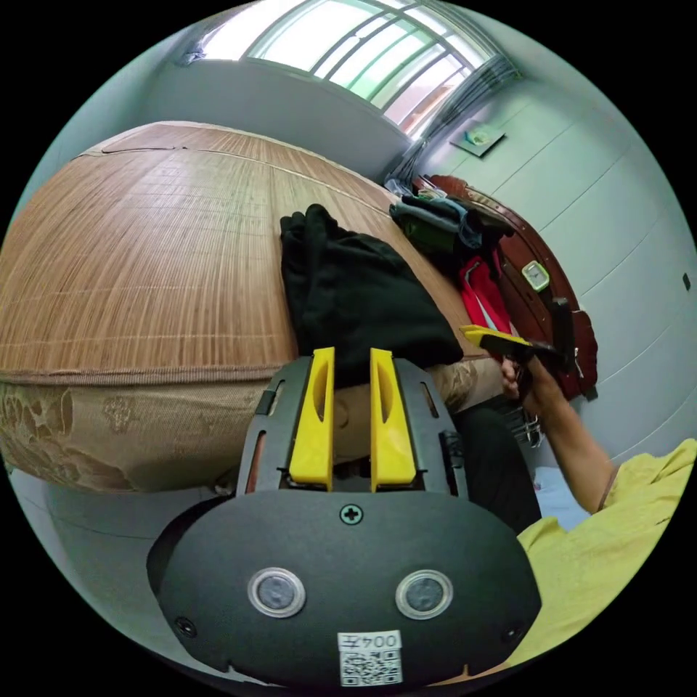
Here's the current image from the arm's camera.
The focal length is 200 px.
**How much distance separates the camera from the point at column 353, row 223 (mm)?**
It's roughly 603 millimeters from the lens.

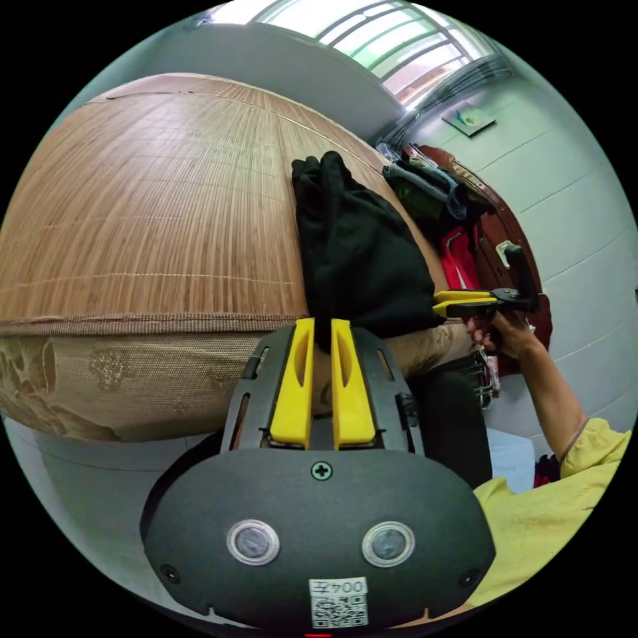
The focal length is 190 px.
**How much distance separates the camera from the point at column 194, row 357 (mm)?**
It's roughly 143 millimeters from the lens.

